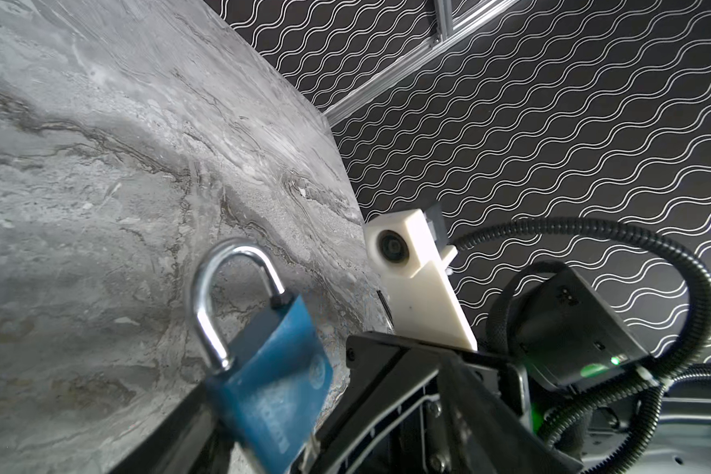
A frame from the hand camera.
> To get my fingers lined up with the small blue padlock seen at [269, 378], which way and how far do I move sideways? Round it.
2 cm left, more or less.
